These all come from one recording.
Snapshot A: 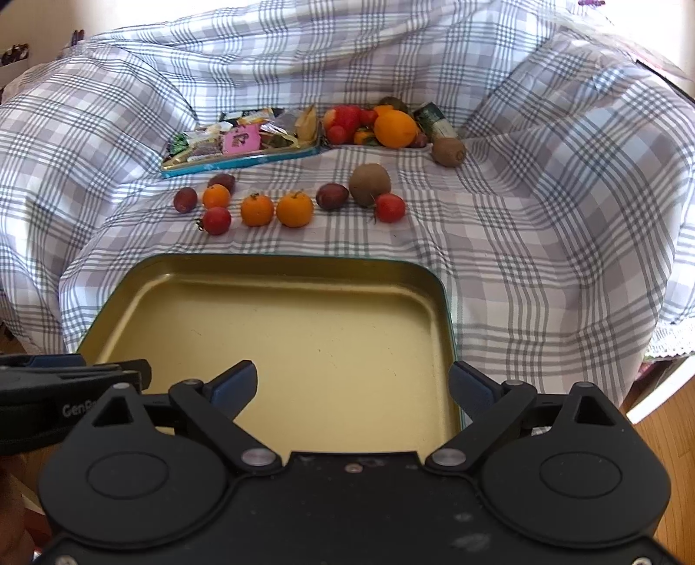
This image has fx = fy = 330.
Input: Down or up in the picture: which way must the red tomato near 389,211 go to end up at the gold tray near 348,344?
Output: down
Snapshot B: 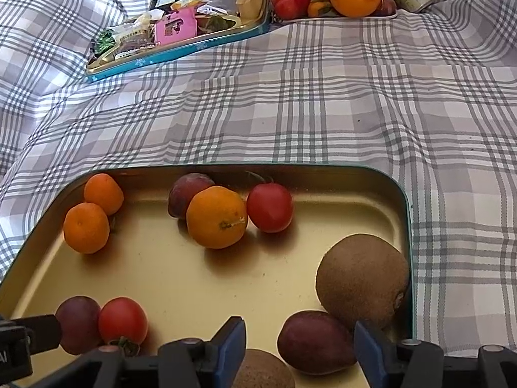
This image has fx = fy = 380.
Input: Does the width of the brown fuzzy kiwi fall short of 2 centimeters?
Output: Nope.
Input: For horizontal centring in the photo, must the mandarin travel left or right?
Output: right
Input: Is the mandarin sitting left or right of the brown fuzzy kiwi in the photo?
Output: left
